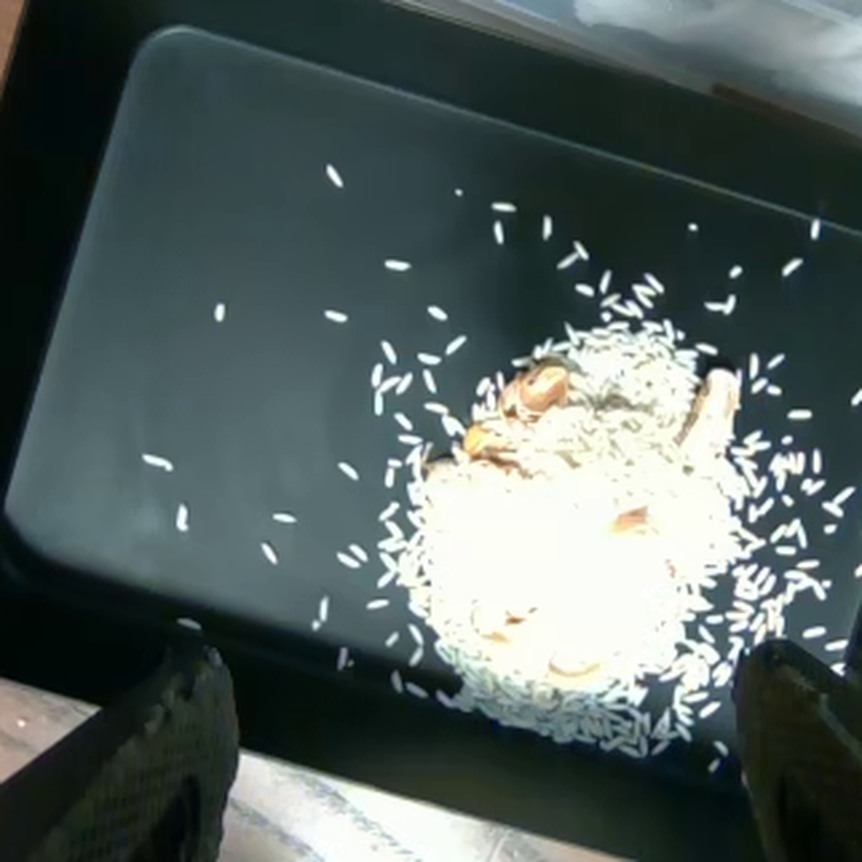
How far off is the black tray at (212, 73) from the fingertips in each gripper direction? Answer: Left: 0.075 m / up: 0.043 m / forward: 0.189 m
